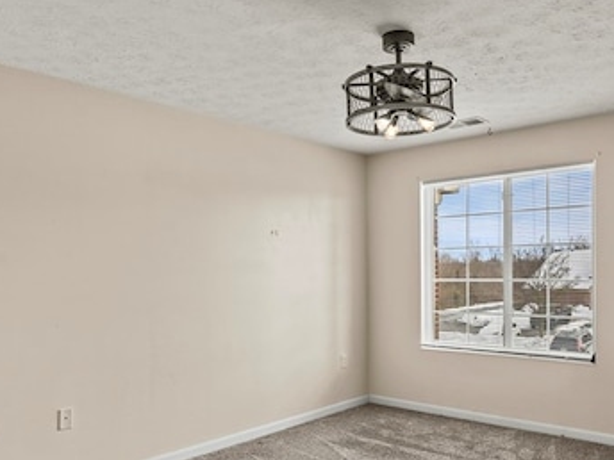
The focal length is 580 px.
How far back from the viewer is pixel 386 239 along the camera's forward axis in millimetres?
5342

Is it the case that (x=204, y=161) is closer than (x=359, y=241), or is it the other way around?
(x=204, y=161)

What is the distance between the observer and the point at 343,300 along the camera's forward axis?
5213 mm

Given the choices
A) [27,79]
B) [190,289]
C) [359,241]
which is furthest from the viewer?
[359,241]

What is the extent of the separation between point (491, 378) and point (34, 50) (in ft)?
12.4

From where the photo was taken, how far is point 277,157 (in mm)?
4727

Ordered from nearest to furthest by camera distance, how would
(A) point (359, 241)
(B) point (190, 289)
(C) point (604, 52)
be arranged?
(C) point (604, 52) → (B) point (190, 289) → (A) point (359, 241)

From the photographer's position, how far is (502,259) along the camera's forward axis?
464 cm

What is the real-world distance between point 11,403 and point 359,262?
3.06m

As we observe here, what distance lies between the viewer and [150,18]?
267 centimetres

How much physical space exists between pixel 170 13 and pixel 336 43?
0.76m

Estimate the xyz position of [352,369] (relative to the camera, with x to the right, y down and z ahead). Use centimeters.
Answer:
(43, 131, 525)

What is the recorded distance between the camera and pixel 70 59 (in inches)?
127

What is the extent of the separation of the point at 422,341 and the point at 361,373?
2.33 ft

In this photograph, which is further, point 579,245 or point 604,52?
point 579,245

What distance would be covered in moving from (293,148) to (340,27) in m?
2.23

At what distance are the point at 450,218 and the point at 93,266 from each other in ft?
9.67

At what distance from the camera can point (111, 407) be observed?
363 centimetres

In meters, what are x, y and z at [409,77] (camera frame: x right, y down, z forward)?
(0.46, -0.66, 2.53)

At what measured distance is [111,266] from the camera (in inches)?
146

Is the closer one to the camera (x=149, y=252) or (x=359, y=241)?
(x=149, y=252)

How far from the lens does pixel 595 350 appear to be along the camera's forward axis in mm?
3919

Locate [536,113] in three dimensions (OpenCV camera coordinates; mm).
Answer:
(1619, -820, 3951)
